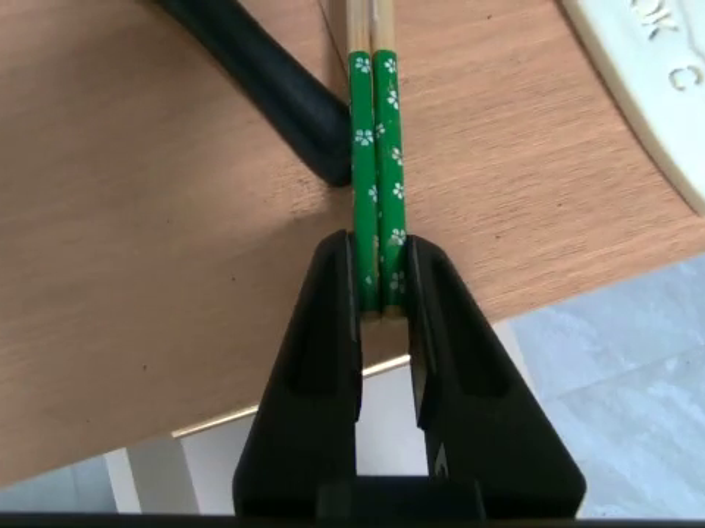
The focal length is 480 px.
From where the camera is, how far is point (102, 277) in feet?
0.525

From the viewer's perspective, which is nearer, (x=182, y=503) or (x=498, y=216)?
(x=498, y=216)

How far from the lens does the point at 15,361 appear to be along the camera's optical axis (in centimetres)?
15.3

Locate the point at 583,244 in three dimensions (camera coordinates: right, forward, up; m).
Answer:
(0.083, 0.174, 0.007)

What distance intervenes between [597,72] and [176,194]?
16.2 centimetres

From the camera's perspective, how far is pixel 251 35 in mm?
170

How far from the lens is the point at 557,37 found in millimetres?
184

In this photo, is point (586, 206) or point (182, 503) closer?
point (586, 206)

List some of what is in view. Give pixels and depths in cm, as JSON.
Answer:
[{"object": "black utensil", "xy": [263, 81], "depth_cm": 16.8}]

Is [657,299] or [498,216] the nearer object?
[498,216]

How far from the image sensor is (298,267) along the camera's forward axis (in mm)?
166

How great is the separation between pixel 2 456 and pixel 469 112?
7.71 inches

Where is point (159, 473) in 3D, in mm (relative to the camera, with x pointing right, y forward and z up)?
(-177, 437, -192)

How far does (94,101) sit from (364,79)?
0.096m

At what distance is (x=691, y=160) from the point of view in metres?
0.172

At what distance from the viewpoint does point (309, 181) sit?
172 millimetres

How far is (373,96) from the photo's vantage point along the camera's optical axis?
166 millimetres

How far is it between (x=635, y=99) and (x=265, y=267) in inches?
5.70
